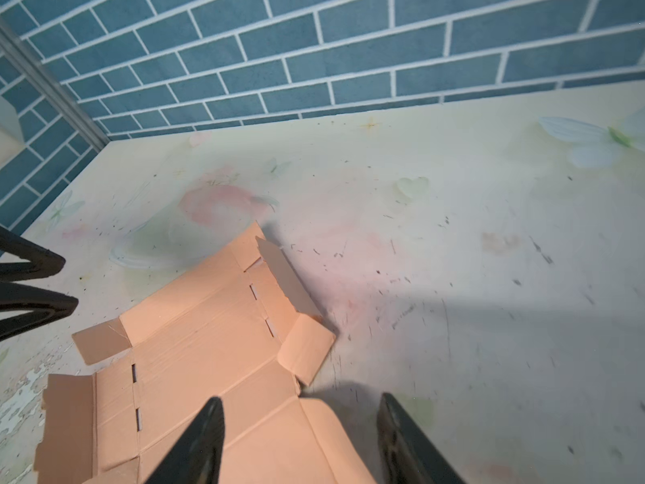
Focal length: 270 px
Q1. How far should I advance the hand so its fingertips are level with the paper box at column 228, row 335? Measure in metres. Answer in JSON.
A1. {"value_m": 0.151}

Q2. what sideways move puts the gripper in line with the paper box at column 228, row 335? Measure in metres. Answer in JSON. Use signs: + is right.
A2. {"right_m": -0.065}

